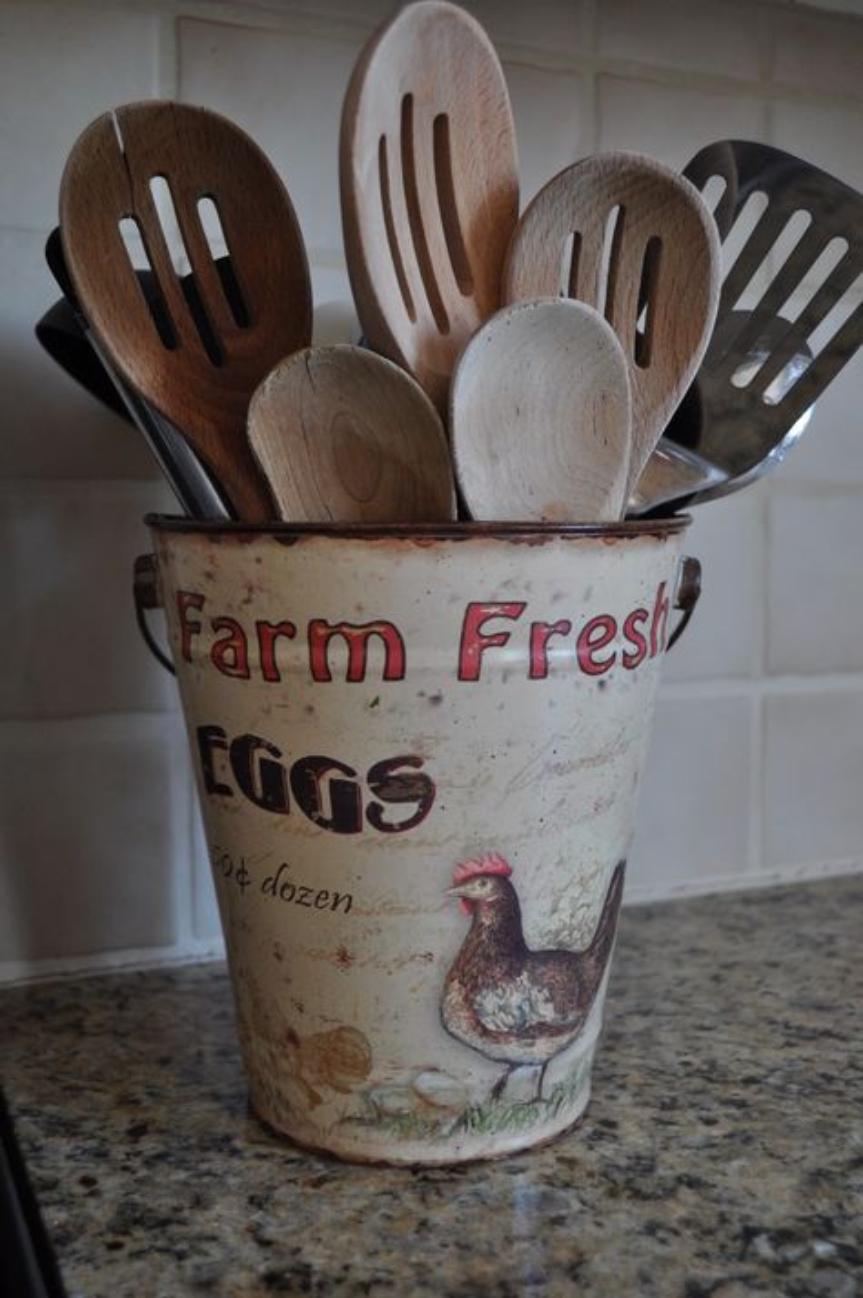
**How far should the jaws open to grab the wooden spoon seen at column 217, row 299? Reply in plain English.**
About 67 mm, judging by the image.

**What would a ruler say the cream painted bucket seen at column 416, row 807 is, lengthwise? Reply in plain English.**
About 175 mm.

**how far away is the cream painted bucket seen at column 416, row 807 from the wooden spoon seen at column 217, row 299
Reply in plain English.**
I get 170 mm.

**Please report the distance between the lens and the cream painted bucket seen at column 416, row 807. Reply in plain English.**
Estimated at 576 mm.

